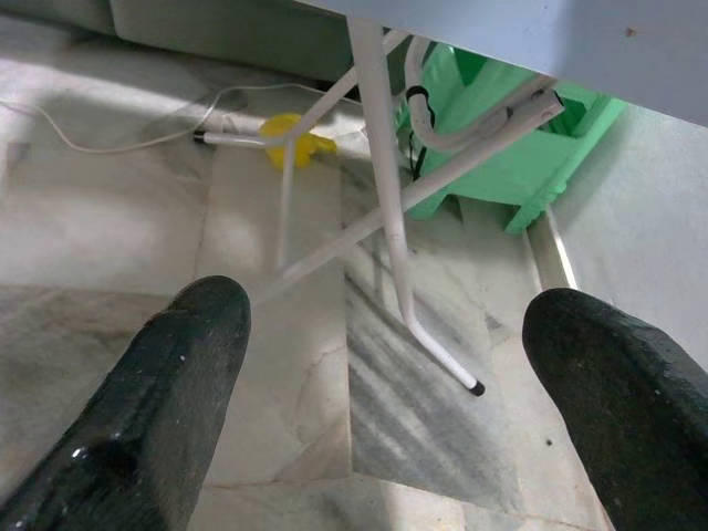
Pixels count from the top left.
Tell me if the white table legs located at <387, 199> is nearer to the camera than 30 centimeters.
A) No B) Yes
A
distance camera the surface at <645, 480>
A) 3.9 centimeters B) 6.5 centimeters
B
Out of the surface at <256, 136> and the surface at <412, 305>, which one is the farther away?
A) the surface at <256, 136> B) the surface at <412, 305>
A
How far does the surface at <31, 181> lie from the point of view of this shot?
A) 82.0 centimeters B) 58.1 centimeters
A
